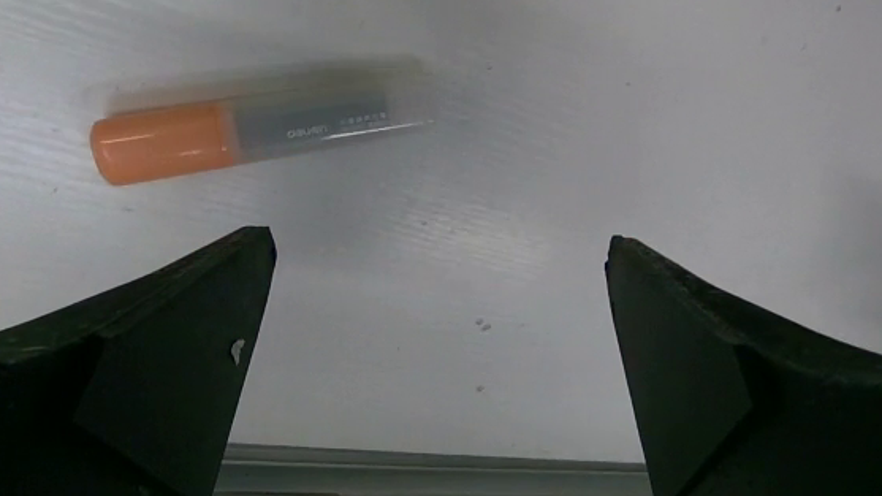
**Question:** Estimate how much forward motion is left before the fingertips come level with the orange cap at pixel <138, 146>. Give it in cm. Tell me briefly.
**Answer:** 5.2 cm ahead.

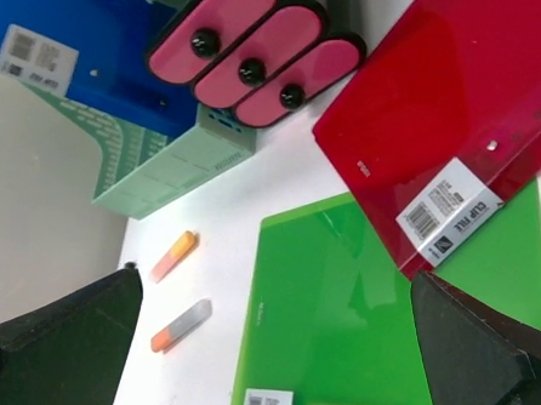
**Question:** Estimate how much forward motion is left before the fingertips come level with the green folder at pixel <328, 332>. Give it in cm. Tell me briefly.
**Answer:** 12.1 cm ahead.

